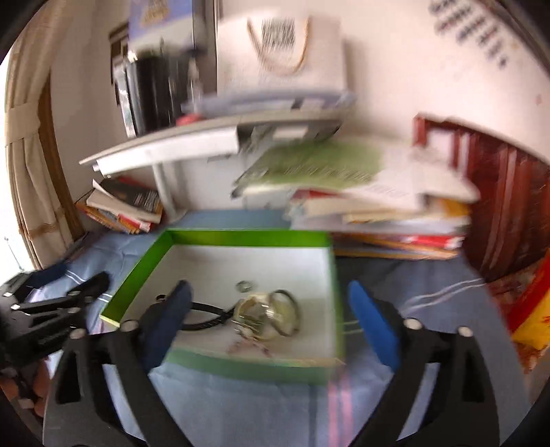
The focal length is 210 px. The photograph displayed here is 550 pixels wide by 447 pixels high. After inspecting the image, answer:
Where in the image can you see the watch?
[264, 313]

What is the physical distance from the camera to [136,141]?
0.765ft

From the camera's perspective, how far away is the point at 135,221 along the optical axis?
1.522 feet

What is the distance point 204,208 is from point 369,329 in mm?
586

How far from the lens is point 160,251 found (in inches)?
12.75

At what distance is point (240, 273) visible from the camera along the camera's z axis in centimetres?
33.4

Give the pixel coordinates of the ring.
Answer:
(246, 285)

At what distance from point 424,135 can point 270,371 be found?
58.4 cm

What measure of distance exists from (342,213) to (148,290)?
0.318 metres

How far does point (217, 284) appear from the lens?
31.8 cm

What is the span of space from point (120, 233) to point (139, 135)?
328 mm

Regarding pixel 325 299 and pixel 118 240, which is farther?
pixel 118 240

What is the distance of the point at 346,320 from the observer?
242 millimetres

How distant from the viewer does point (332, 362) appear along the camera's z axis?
13.9 centimetres

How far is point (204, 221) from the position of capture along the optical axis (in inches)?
21.14

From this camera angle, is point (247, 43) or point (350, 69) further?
point (350, 69)

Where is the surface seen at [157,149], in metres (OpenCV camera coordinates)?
(-0.144, -0.093, 0.227)

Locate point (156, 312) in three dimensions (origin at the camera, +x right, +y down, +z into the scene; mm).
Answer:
(-52, 40, 79)

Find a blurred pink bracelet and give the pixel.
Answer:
[248,346]

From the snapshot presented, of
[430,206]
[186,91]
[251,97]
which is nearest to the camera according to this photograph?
[251,97]

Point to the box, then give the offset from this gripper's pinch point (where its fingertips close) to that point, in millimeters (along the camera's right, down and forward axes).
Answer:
(240, 237), offset (-51, -15, 200)
